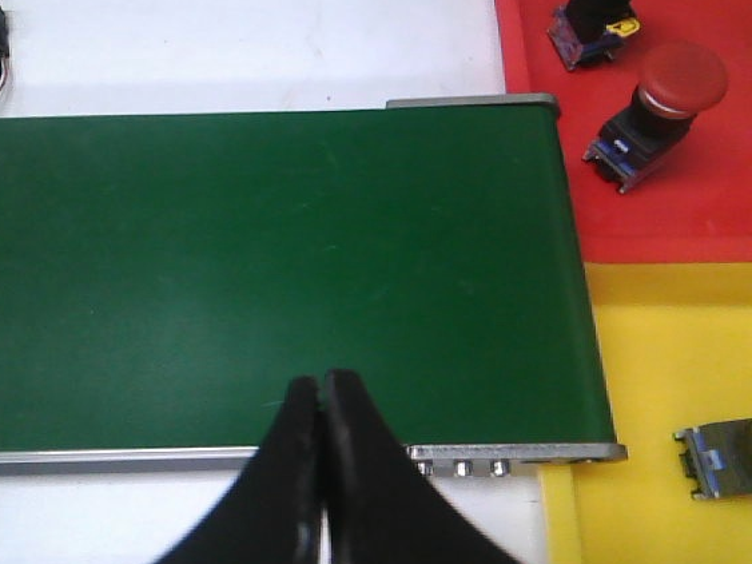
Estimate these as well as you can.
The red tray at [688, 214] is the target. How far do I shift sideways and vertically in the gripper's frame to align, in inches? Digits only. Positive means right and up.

(7.5, -1.4)

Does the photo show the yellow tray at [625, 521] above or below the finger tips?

Below

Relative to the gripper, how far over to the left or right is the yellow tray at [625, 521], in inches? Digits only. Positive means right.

5.1

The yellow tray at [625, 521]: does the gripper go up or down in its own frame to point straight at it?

down

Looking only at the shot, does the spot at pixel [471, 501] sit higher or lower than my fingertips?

Lower

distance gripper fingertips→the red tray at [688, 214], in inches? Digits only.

12.1

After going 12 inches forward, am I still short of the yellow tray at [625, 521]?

Nope

